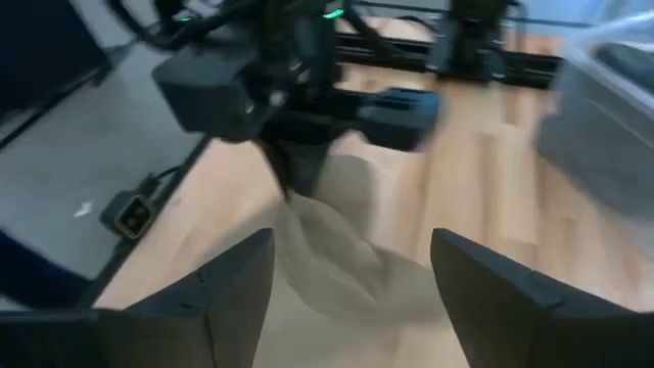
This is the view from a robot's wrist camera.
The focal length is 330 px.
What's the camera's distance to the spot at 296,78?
0.175 metres.
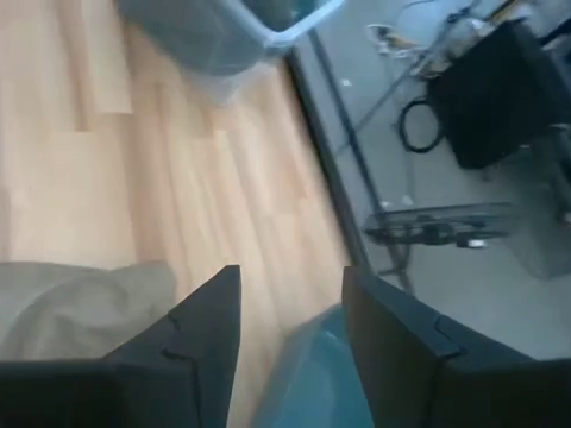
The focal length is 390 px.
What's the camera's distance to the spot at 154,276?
0.384 metres.
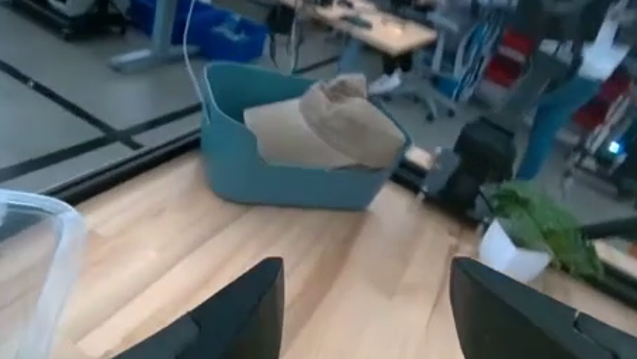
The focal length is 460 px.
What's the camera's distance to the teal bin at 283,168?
0.559 metres.
